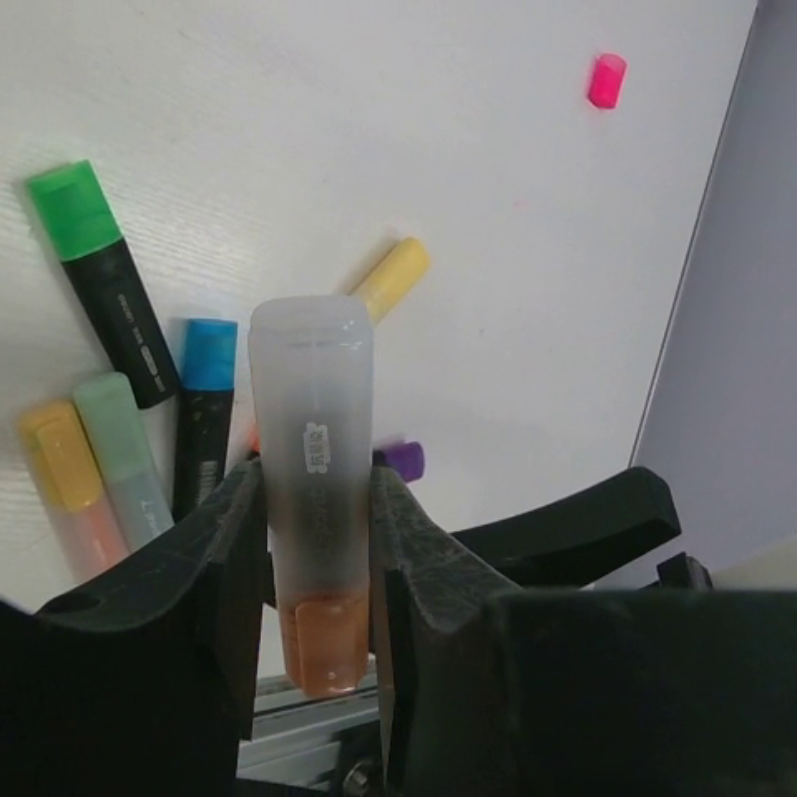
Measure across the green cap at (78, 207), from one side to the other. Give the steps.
Real span ≈ 2.4 cm
Edges: (44, 223), (103, 197)
Apparent span = sqrt((103 - 44)^2 + (223 - 197)^2) = 64 px
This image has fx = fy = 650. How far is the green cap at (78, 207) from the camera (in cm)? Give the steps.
Distance = focal length * real span / apparent span = 650 * 2.4 / 64 = 24.4 cm
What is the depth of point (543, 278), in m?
0.483
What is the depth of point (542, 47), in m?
0.425
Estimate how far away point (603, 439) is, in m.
0.603
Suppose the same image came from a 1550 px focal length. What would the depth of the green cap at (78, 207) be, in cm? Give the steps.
Distance = focal length * real span / apparent span = 1550 * 2.4 / 64 = 58.1 cm
